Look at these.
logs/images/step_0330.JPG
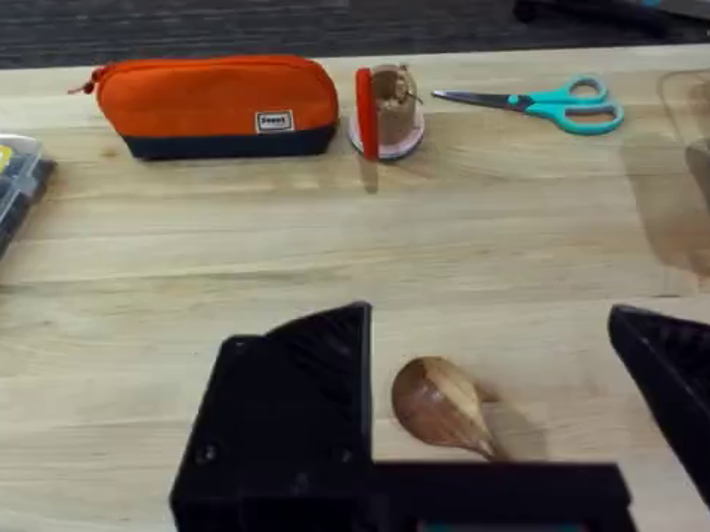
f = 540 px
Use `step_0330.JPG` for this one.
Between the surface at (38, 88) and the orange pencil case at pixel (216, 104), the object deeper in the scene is the surface at (38, 88).
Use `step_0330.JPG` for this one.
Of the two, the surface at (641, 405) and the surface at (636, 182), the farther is the surface at (636, 182).
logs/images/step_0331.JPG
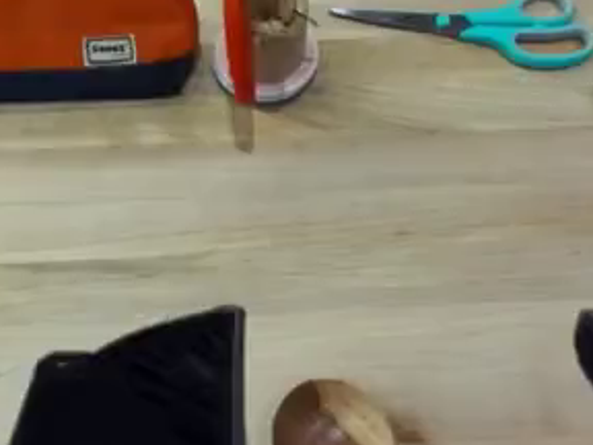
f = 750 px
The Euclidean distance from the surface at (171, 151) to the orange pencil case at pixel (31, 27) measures 12.8 cm.
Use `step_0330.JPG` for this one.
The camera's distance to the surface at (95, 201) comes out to 56.2 cm.
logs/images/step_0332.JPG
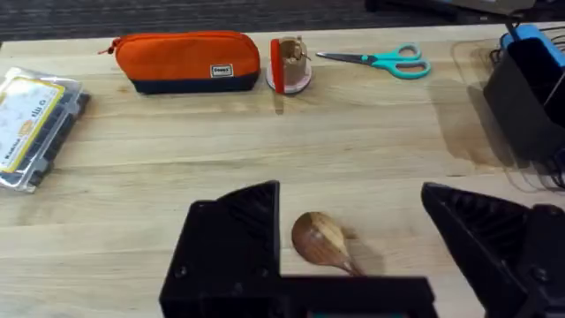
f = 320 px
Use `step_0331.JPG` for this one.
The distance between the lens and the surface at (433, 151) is 57.2 cm.
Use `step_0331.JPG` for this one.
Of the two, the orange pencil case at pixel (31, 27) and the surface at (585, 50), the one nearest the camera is the orange pencil case at pixel (31, 27).
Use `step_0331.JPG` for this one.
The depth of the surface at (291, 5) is 53.5 cm.
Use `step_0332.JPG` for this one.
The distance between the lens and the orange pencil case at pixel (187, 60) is 51.7 cm.
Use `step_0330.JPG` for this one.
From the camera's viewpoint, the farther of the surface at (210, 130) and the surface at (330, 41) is the surface at (330, 41).
